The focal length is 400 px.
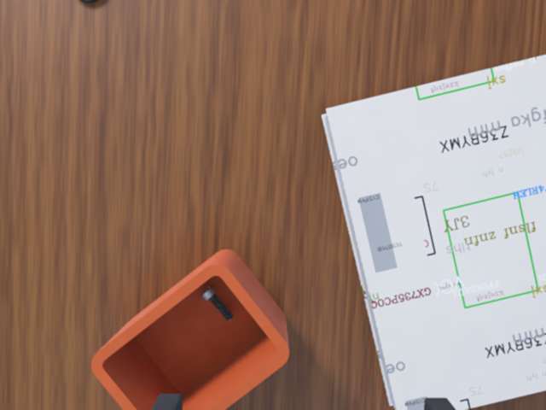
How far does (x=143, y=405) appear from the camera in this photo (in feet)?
0.74

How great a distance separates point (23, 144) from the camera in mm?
261

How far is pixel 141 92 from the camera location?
260mm

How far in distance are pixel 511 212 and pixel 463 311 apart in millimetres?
67

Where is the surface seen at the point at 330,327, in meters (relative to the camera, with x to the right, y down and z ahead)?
(0.039, 0.082, 0.269)

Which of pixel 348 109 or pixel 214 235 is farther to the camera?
pixel 214 235

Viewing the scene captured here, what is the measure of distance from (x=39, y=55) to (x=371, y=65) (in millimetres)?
215

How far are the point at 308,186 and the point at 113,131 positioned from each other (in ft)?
0.43

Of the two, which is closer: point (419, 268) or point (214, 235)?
point (419, 268)

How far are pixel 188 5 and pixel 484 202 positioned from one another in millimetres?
222

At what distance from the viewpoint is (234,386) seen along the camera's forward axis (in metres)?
0.22

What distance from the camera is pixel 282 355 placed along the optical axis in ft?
0.71

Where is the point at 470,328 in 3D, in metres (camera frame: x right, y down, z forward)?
(0.122, 0.076, 0.246)

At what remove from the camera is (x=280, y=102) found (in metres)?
0.26

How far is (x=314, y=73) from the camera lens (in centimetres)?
26.0

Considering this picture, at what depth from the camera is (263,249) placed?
0.872 feet

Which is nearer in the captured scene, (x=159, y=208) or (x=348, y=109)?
(x=348, y=109)
